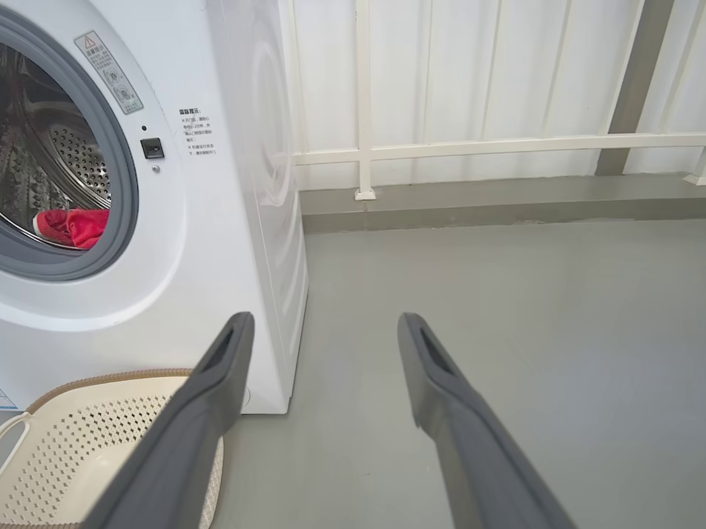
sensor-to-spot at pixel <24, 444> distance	43cm.
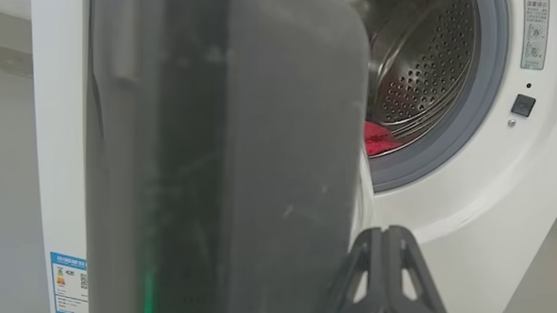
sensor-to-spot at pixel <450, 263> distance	54cm.
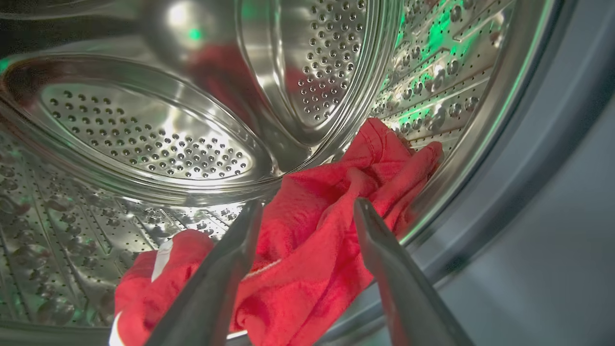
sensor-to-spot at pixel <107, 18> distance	26cm.
